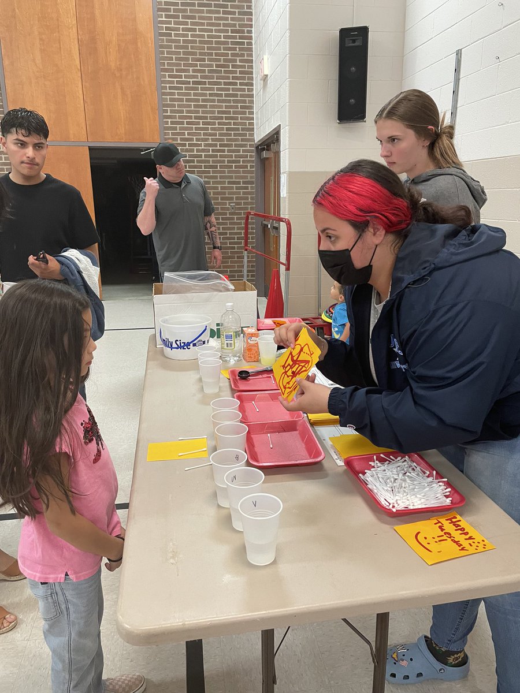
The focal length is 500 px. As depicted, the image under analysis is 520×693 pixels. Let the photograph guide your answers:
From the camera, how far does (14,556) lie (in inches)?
87.4

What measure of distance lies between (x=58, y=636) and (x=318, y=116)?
4.48 metres

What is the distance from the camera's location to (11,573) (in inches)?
82.8

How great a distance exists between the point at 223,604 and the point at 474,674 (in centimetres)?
126

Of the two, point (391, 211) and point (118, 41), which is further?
point (118, 41)

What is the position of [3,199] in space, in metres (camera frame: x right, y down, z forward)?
(-1.07, -0.61, 2.08)

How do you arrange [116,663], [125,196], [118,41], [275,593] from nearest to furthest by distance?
[275,593], [116,663], [118,41], [125,196]

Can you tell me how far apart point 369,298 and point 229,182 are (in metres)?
6.19

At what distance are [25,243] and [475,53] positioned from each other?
3059mm

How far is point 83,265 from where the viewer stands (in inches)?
91.7

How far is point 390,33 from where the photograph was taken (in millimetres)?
4461

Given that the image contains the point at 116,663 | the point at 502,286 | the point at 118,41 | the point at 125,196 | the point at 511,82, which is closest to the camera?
the point at 502,286

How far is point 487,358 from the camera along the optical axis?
42.8 inches

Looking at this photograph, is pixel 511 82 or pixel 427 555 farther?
pixel 511 82

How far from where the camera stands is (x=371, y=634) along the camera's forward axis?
1.82 m

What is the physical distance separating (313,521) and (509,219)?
2.56 meters

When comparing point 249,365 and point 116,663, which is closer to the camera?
point 116,663

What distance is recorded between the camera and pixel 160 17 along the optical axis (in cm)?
667

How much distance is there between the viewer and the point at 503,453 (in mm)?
1290

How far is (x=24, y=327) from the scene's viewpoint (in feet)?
3.71

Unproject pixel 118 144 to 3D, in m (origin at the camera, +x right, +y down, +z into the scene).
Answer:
(-1.97, -2.81, 6.94)

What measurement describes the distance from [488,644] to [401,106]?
221 cm

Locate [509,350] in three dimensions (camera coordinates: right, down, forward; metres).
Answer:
(0.57, 0.01, 1.13)
